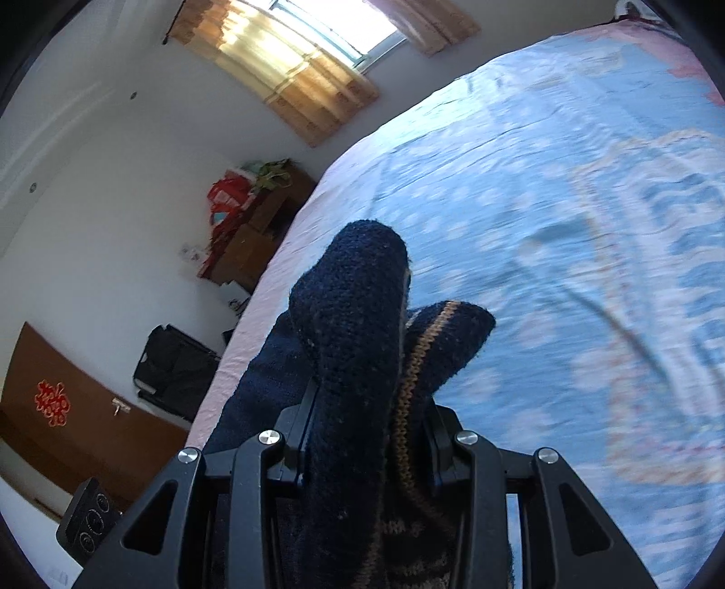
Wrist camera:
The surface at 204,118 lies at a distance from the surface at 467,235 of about 2.8 metres.
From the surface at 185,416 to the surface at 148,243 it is 1.4 metres.
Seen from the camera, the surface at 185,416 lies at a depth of 1.7 metres.
